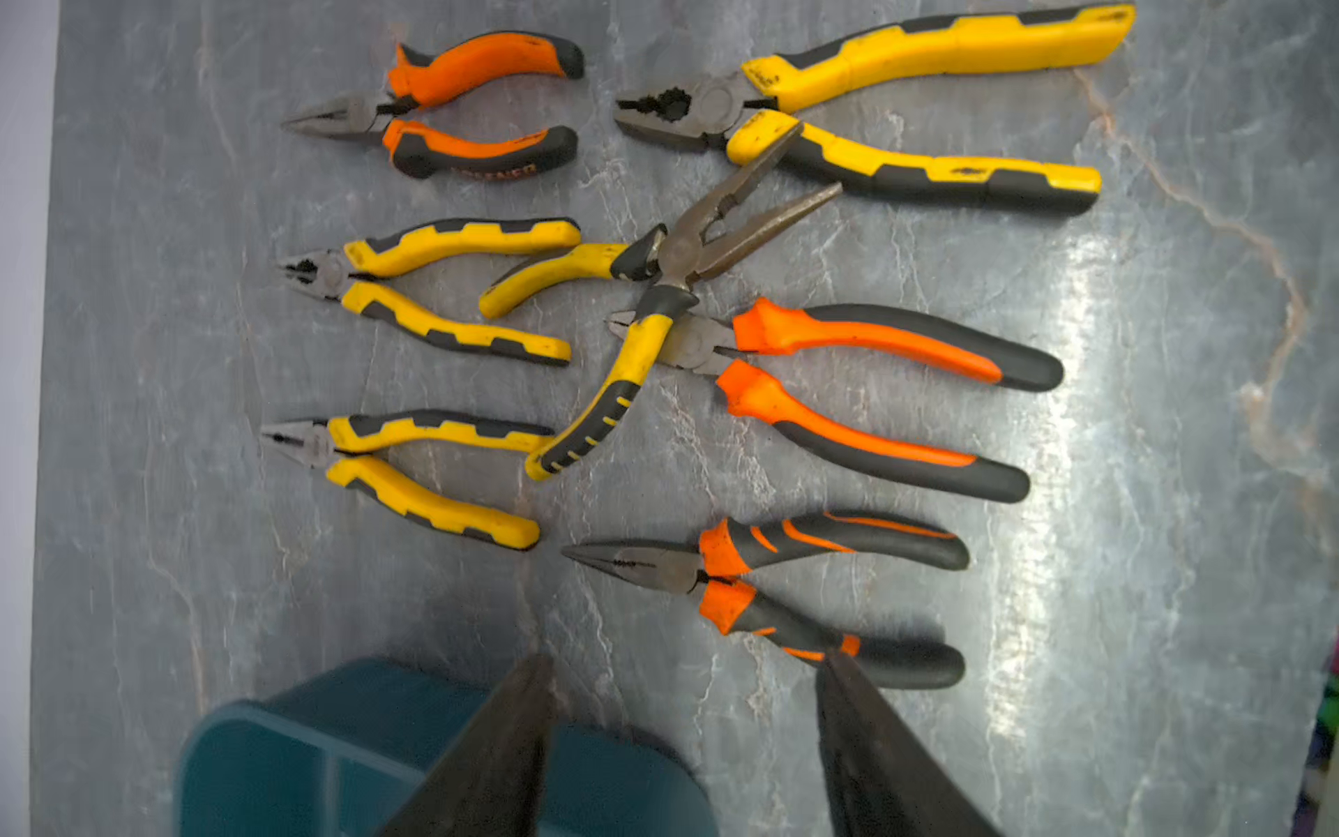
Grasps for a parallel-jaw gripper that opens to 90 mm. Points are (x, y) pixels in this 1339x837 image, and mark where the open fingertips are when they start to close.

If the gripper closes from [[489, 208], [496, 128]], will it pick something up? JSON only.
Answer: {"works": true}

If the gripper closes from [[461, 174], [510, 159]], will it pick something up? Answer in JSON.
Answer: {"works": false, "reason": "too_narrow"}

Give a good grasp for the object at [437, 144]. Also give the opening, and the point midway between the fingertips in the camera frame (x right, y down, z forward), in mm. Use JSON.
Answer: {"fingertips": [[485, 208], [492, 128]], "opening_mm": 35, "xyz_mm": [-89, -109, 224]}

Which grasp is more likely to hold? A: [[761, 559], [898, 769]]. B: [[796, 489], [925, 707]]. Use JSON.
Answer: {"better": "B", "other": "finger_hits_object"}

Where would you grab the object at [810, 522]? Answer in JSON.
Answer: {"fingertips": [[733, 650], [754, 485]]}

